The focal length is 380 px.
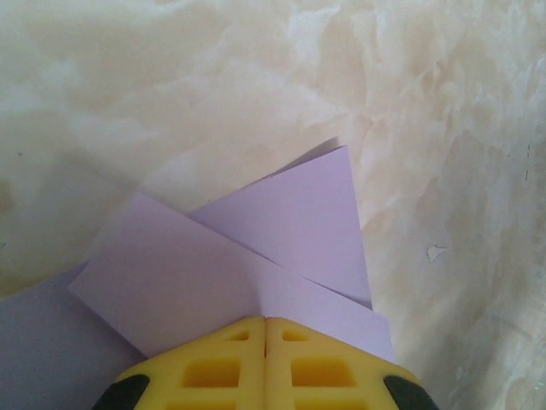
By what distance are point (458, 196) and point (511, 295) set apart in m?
0.104

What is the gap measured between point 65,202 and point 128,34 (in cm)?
3.2

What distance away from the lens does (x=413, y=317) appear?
0.489 feet

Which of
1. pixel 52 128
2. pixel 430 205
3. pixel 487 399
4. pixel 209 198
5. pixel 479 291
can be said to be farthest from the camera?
pixel 487 399

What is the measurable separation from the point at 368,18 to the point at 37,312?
11.3 cm

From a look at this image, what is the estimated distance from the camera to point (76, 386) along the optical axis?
2.67 inches

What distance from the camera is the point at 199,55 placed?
0.077 metres

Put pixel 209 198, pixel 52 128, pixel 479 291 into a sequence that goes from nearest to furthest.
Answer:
1. pixel 52 128
2. pixel 209 198
3. pixel 479 291

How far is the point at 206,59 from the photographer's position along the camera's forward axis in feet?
0.258

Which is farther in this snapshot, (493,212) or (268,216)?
(493,212)

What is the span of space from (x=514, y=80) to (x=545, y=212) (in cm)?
10.9

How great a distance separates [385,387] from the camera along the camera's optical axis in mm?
62

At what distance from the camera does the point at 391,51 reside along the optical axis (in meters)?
0.122

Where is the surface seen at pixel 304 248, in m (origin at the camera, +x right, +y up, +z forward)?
(0.008, -0.012, 0.102)

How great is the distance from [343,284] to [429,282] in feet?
0.196

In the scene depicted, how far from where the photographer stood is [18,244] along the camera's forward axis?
0.060m

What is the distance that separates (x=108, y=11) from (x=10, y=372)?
0.209 feet

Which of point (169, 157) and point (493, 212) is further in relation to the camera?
point (493, 212)

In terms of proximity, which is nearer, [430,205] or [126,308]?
[126,308]

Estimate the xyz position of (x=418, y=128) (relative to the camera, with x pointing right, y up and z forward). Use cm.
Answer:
(5.3, 2.8, 13.8)

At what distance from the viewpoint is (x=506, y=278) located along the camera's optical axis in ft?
0.712

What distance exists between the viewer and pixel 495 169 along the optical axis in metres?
0.191

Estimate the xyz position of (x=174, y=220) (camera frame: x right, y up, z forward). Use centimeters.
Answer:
(-2.0, -0.3, 7.7)
